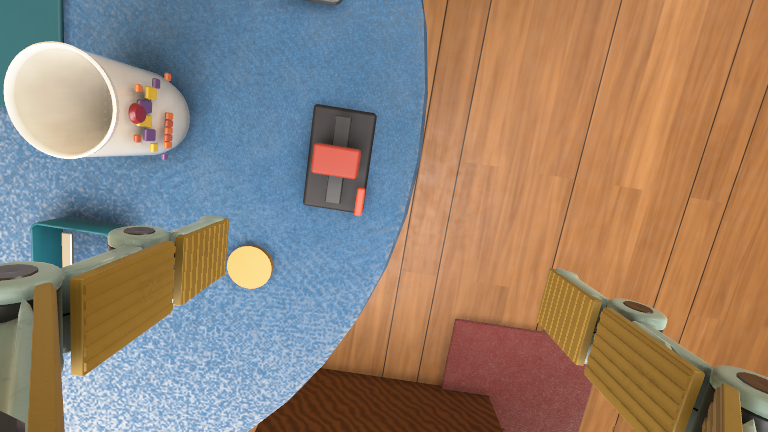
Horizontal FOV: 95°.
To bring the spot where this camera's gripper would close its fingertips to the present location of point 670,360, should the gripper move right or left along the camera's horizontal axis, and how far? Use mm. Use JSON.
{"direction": "right", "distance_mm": 91}

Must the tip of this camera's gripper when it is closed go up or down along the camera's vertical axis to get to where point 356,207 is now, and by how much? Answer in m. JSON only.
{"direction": "up", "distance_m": 0.041}

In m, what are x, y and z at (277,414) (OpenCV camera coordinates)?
(-0.323, 0.601, 1.074)

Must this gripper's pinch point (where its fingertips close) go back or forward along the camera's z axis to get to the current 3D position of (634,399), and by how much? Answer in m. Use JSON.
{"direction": "back", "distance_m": 0.073}

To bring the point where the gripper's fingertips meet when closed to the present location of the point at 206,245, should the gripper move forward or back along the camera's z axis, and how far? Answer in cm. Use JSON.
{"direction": "back", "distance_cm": 2.7}

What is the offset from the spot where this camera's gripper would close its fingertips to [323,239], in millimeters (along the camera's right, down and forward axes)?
(-83, 1, 279)

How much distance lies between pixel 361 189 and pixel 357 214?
0.032 metres

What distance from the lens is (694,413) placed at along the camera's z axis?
0.115 metres

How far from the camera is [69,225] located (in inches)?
17.42

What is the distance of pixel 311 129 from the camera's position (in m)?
0.446

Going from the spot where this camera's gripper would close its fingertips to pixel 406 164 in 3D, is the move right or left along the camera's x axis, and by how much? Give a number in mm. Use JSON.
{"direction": "right", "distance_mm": 28}

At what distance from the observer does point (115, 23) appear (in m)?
0.429

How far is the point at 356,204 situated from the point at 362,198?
1.1 cm

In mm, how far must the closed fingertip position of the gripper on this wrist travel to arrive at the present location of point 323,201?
280

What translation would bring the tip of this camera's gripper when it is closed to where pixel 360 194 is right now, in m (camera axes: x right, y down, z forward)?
(-0.030, -0.057, 0.242)

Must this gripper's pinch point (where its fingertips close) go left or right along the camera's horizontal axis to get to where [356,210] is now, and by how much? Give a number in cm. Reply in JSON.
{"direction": "left", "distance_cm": 3.6}

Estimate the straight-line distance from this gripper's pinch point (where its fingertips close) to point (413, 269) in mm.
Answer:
1065

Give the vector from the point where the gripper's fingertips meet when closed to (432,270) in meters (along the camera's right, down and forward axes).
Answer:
(0.169, 0.161, 1.048)

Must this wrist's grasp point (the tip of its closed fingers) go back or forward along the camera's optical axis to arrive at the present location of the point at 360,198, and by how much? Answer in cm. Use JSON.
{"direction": "forward", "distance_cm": 24.3}
